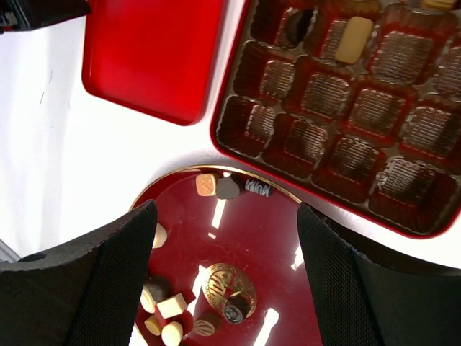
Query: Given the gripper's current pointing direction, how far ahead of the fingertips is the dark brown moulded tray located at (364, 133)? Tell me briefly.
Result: Close to 0.090 m.
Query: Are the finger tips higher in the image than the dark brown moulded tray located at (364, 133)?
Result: No.
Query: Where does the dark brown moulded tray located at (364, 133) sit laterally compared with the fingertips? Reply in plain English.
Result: Roughly 0.111 m to the right for the dark brown moulded tray located at (364, 133).
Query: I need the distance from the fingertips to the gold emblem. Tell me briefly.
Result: 0.202 m.
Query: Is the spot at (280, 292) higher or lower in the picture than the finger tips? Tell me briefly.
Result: The spot at (280, 292) is lower in the picture.
